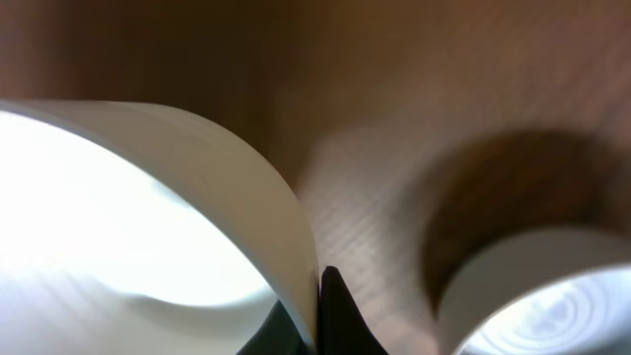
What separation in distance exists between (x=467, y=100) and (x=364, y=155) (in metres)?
0.047

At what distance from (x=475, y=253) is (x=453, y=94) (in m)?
0.076

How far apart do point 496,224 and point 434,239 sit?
28 millimetres

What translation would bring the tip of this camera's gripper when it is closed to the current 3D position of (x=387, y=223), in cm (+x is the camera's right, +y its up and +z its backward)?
(3.6, 1.3, -5.6)

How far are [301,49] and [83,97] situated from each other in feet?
0.340

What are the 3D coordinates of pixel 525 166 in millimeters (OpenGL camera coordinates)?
(90, 4, -135)

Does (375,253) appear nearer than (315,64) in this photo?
No

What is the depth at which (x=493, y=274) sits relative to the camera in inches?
5.09

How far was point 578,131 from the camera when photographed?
128 millimetres

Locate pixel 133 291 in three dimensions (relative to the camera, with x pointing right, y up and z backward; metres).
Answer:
(-0.072, -0.046, -0.127)

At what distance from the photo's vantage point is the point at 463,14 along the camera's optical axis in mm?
119

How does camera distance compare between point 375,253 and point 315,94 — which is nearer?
point 315,94

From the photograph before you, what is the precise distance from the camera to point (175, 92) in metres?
0.140

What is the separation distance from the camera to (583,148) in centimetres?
13.0

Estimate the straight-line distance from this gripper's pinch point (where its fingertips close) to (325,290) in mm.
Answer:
17

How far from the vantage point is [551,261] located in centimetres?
11.5

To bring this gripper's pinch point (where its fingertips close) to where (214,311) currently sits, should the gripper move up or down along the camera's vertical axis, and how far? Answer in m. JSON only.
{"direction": "down", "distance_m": 0.020}

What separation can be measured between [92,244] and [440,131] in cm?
14.2

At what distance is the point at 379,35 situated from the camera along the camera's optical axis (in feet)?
0.407

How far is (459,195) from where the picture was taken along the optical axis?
0.142 m

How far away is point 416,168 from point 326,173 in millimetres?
39

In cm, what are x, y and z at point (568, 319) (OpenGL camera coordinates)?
(12.5, -7.0, -15.5)

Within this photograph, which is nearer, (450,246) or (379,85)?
(379,85)

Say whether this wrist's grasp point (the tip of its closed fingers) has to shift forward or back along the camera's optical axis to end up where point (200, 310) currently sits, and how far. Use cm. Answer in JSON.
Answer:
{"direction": "forward", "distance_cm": 3.6}

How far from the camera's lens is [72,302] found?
11.4cm
